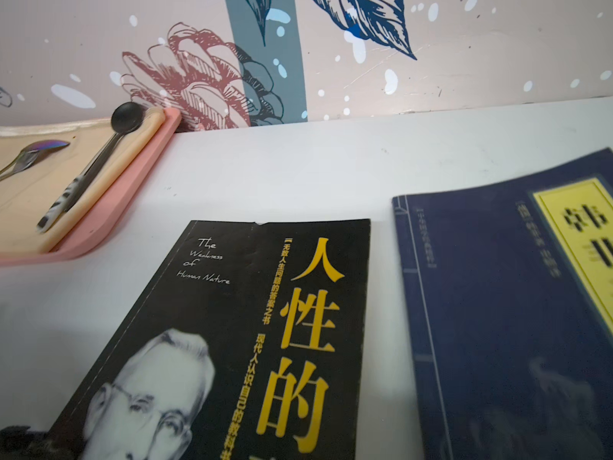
Question: Quick one: depth of the spot at pixel [439, 308]? Reply in plain English.
Answer: Roughly 149 millimeters.

Question: Quick one: depth of the spot at pixel [24, 317]? Reply in plain English.
Answer: Roughly 180 millimeters.

Question: Quick one: depth of the spot at pixel [581, 120]? Reply in plain English.
Answer: Roughly 279 millimeters.

Question: Quick one: depth of the spot at pixel [203, 90]? Reply in plain English.
Answer: Roughly 343 millimeters.

Question: Quick one: depth of the spot at pixel [450, 270]? Reply in plain English.
Answer: Roughly 162 millimeters.

Question: Quick one: depth of the spot at pixel [352, 28]? Reply in plain English.
Answer: Roughly 296 millimeters.

Question: In this photo, does the spot at pixel [205, 260] lie less than 400 millimeters from the point the shot was taken from? Return a boolean.
Answer: true

Question: distance the spot at pixel [581, 120] and the spot at pixel [450, 270]
Reply in plain English.
Answer: 255 millimeters or so.

